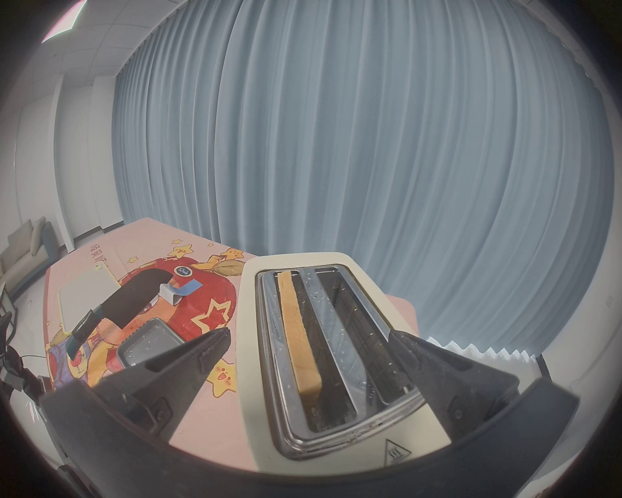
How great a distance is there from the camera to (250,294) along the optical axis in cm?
13.6

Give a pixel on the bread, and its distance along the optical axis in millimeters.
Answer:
[298,336], 103 millimeters

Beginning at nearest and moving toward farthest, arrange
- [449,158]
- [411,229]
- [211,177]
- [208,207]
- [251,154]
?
[449,158] < [411,229] < [251,154] < [211,177] < [208,207]

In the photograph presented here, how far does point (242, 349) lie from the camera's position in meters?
0.093

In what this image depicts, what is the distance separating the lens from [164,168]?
115.6cm

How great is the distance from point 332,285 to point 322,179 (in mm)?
733

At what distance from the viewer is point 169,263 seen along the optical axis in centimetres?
38.1

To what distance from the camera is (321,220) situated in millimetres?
889

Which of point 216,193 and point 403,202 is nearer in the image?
point 403,202

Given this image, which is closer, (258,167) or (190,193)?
(258,167)

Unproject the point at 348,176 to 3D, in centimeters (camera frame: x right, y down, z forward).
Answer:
(17.4, -33.4, 73.7)

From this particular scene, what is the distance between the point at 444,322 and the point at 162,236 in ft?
5.244

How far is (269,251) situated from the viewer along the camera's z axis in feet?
3.641

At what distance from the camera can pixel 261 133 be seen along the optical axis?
31.79 inches

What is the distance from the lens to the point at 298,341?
0.329 feet

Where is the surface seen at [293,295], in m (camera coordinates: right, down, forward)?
(-0.014, 0.039, 0.139)

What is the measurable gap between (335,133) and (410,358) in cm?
84.6

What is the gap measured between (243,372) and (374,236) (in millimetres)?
834
